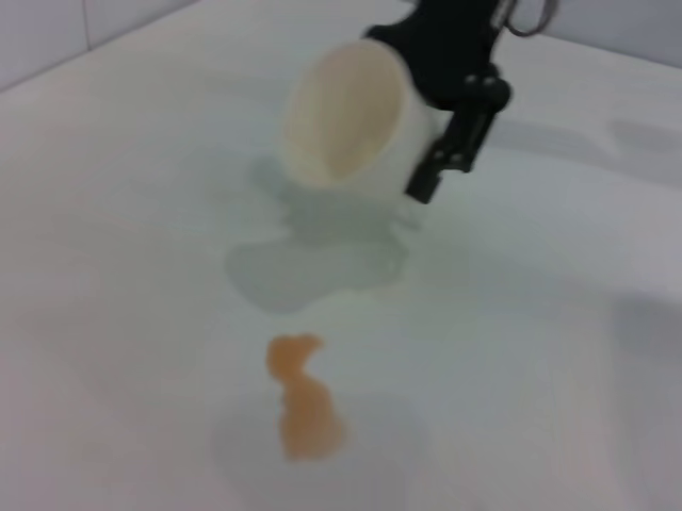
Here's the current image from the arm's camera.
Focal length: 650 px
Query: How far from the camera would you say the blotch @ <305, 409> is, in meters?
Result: Looking through the camera, the blotch @ <305, 409> is about 0.328 meters away.
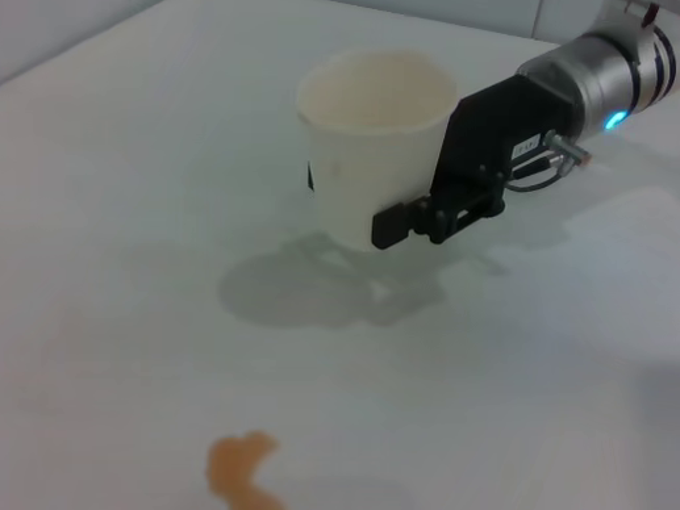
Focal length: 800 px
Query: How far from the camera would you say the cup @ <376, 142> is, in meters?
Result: Looking through the camera, the cup @ <376, 142> is about 0.369 meters away.
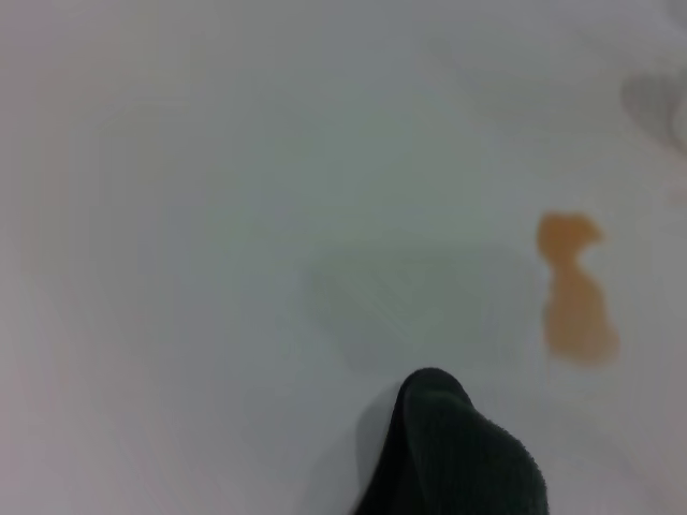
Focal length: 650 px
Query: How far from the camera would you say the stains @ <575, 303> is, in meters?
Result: Looking through the camera, the stains @ <575, 303> is about 0.288 meters away.
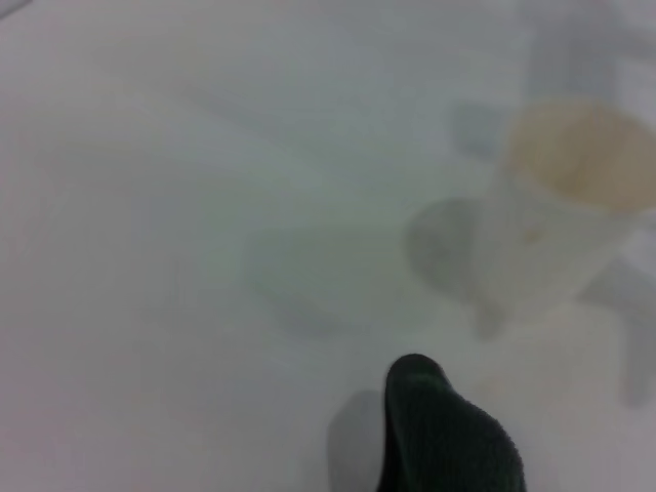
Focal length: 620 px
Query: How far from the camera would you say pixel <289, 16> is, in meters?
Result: Looking through the camera, pixel <289, 16> is about 0.441 meters away.
